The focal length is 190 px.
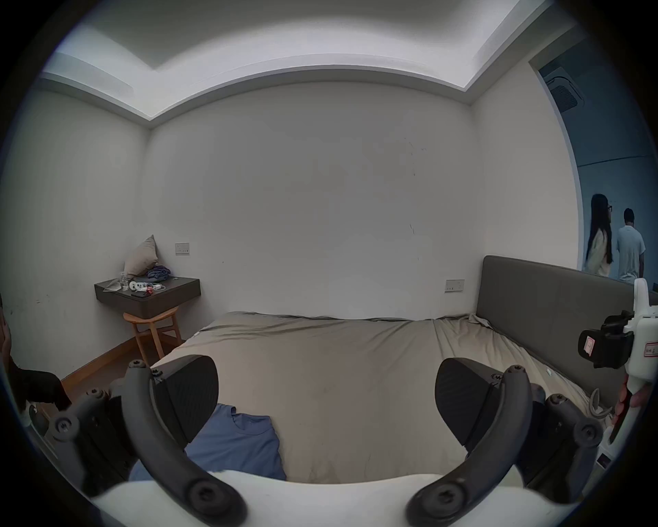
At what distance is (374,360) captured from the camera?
2.782 ft

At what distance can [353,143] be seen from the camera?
1.171 meters

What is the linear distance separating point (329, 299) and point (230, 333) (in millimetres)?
685

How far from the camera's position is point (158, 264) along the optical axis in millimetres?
1285

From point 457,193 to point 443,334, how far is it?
1.005 metres

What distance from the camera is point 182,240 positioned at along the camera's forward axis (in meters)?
1.319

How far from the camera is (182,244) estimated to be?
52.10 inches

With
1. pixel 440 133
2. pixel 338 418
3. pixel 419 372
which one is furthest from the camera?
pixel 440 133

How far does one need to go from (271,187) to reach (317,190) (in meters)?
0.317

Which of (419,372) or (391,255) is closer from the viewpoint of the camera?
(419,372)

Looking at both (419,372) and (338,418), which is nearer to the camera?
(338,418)

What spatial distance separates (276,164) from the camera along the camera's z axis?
3.960ft

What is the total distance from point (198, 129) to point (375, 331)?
6.954 ft

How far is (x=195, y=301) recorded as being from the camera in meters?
1.388

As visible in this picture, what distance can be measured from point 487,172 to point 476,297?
3.408 feet

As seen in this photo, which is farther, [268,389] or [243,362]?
[243,362]

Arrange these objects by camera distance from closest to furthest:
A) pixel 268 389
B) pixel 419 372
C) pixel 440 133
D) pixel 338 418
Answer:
pixel 338 418 < pixel 268 389 < pixel 419 372 < pixel 440 133

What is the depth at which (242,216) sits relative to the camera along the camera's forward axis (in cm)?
126.8

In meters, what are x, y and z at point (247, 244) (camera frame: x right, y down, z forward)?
(-0.577, -0.141, 1.295)

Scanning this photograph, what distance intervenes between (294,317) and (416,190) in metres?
1.238

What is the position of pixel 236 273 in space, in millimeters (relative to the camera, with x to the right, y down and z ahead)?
(-681, 65, 1330)

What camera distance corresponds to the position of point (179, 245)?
132.7 cm

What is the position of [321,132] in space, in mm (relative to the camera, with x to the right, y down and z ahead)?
(-51, -918, 1164)
